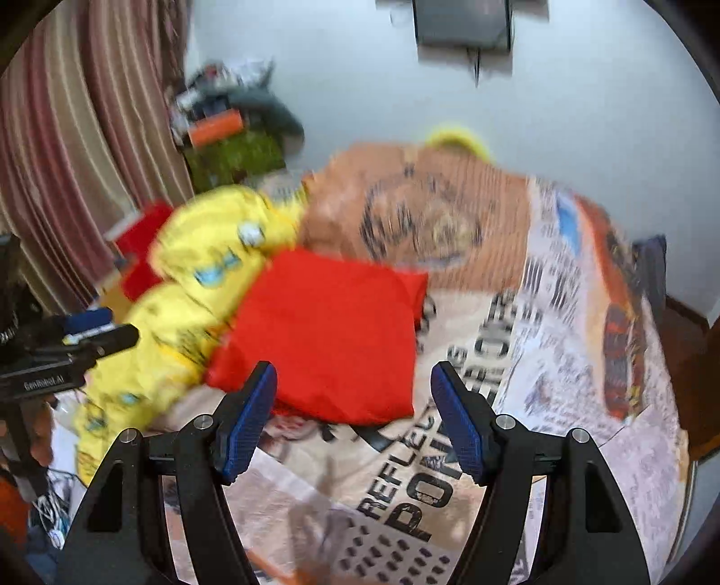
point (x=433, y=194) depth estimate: 0.47 m
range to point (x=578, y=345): 0.25 m
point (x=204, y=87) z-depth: 0.96 m
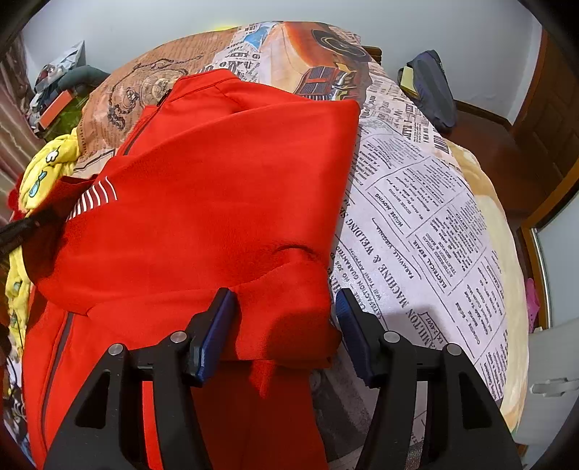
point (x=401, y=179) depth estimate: 0.15 m
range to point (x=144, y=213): 0.15 m
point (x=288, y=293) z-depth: 0.10 m
